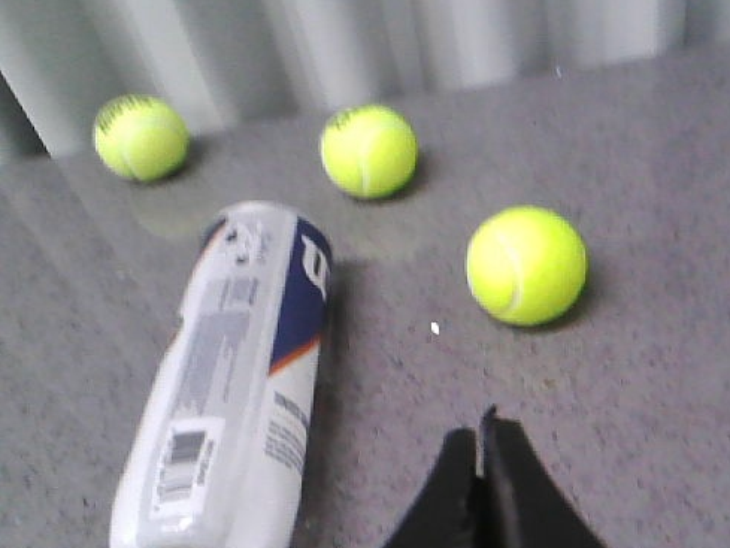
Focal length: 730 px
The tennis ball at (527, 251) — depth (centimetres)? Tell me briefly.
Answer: The tennis ball at (527, 251) appears at a camera distance of 38.8 centimetres.
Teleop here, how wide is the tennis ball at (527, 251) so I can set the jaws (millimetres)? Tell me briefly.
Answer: In reality, the tennis ball at (527, 251) is 66 millimetres wide.
